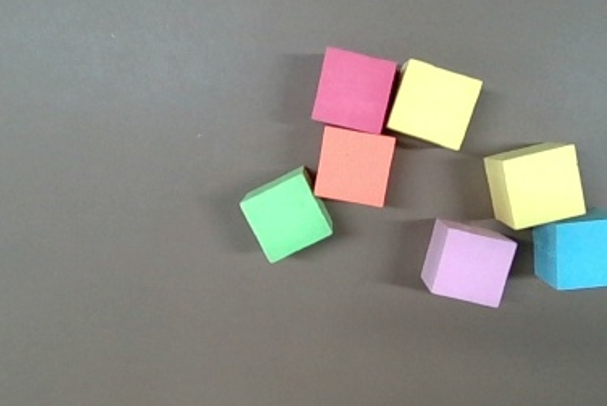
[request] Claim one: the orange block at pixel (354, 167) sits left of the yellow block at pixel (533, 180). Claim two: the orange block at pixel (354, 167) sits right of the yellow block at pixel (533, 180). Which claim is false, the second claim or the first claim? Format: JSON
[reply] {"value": "the second claim"}
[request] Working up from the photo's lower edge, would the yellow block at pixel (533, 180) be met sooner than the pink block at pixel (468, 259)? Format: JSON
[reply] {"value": "no"}
